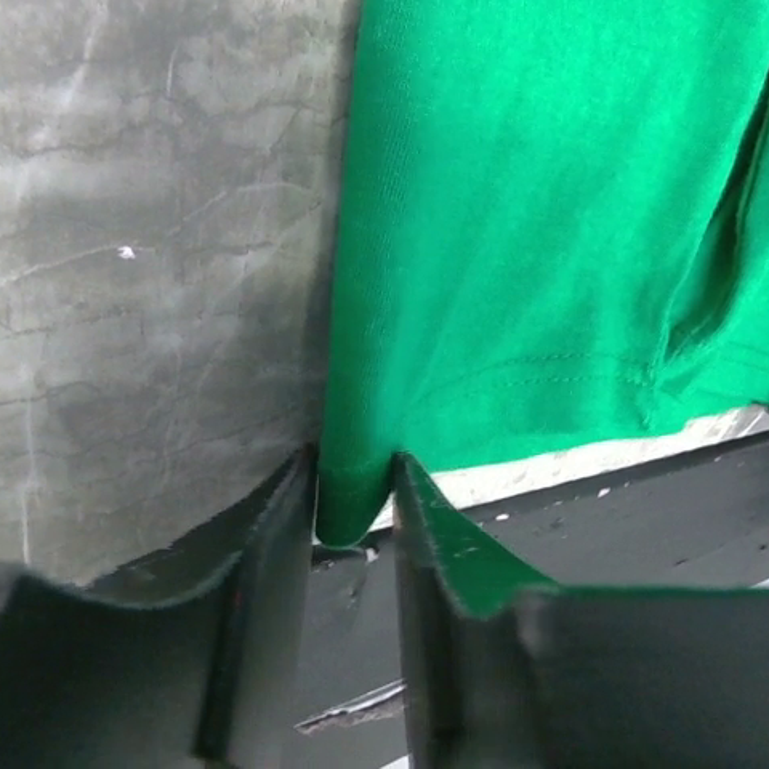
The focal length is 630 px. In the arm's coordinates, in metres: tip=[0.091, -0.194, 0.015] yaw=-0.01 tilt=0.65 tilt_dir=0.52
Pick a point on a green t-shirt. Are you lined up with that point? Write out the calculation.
Green t-shirt: at (616, 209)
Going straight down, the gripper lands at: (352, 463)
Gap right in the picture ≈ 0.082 m
Gap up in the picture ≈ 0.048 m
Picture right, in the arm's axes = (cos(yaw), sin(yaw)) = (cos(-0.01), sin(-0.01)) = (1.000, -0.010)
Picture up, in the arm's axes = (-sin(yaw), cos(yaw)) = (0.010, 1.000)
Move = gap right × picture right + gap up × picture up = 0.082 × (1.000, -0.010) + 0.048 × (0.010, 1.000) = (0.082, 0.047) m
Target = tip + move = (0.091, -0.194) + (0.082, 0.047) = (0.173, -0.147) m
Distance to move = √(0.082² + 0.047²) = 0.095 m
Lined up (within 0.02 m)? 0.095 ≥ 0.02, so no
